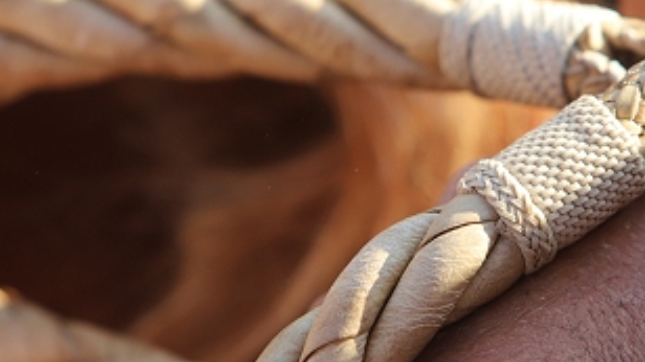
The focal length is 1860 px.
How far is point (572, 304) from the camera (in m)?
0.422
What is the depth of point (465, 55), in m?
0.557
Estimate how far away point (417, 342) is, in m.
0.412
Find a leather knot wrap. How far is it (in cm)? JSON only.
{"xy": [562, 178], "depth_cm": 43.1}
